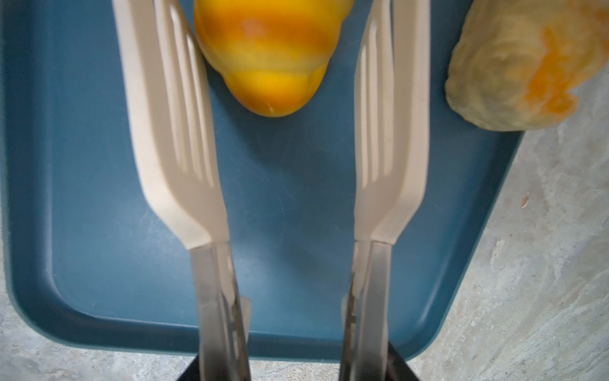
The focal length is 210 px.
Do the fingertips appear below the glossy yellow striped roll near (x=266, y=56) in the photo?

Yes.

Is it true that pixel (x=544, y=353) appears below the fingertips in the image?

Yes.

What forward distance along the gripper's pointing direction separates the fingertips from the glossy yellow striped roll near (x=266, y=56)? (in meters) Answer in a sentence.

The remaining forward travel before the fingers are even with the glossy yellow striped roll near (x=266, y=56) is 0.028 m.

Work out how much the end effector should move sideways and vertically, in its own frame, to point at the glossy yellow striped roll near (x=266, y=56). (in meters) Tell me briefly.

It's 0.008 m left and 0.098 m up.

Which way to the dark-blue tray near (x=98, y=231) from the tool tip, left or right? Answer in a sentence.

The lateral correction needed for the dark-blue tray near (x=98, y=231) is to the left.

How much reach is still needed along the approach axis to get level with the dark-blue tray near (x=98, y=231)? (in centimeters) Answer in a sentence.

Counting only the direction the gripper points, the dark-blue tray near (x=98, y=231) is ahead of the jaw tips by 3.8 cm.

